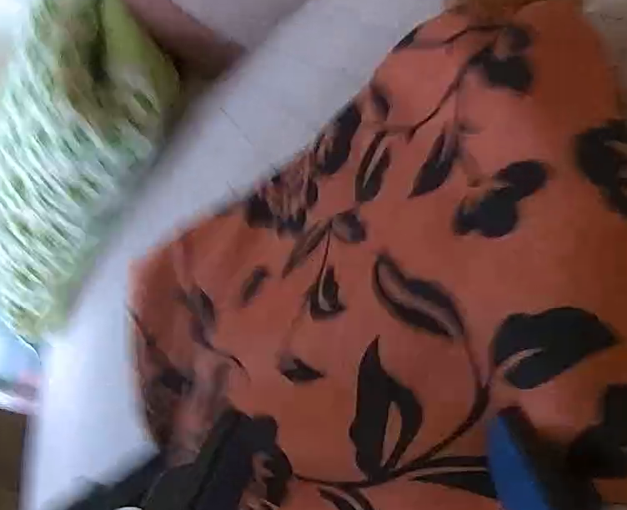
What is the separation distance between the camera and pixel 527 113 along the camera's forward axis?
0.405 feet

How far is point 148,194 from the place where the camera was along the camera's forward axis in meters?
0.545

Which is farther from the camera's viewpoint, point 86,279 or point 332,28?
point 86,279

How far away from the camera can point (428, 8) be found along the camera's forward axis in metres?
0.250

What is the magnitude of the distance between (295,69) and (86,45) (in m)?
0.334

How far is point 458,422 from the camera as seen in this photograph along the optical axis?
0.121 m

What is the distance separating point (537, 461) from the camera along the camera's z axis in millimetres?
83

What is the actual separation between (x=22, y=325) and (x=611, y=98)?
829 millimetres

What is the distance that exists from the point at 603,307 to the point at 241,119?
0.353 m

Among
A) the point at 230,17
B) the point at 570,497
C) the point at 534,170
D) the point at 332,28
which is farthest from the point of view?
the point at 230,17

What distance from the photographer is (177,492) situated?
84 millimetres

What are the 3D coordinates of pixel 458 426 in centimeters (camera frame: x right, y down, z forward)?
(3.6, 4.3, 12.1)

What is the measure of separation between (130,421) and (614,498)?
0.371 m

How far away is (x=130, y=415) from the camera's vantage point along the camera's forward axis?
1.244 feet

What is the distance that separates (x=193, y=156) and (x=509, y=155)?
386 mm

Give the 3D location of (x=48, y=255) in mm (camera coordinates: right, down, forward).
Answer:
(-359, -2, 627)

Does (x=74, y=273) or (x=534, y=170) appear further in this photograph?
(x=74, y=273)

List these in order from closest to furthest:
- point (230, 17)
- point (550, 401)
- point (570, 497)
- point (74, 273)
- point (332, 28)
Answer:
point (570, 497) → point (550, 401) → point (332, 28) → point (230, 17) → point (74, 273)

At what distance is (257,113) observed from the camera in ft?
1.252

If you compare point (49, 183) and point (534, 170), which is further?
point (49, 183)

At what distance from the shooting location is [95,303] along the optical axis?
0.594 metres

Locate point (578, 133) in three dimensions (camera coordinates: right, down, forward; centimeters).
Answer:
(6.7, -3.2, 11.6)

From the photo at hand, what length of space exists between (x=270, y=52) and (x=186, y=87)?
199 mm
